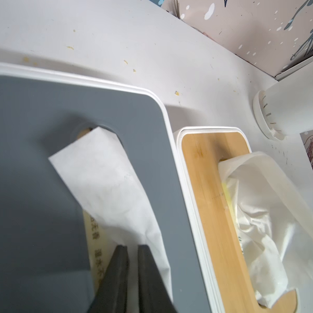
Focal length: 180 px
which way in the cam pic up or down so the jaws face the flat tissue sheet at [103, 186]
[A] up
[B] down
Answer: A
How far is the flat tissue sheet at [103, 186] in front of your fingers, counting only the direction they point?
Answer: 0.6 in
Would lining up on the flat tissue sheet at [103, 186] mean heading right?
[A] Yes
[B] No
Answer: B
